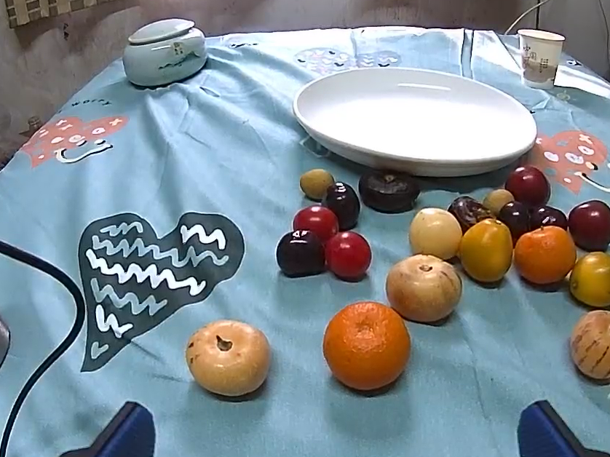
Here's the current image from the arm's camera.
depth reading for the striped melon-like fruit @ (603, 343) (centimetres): 22
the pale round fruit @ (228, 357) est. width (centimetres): 5
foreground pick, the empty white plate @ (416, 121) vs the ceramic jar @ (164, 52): empty white plate
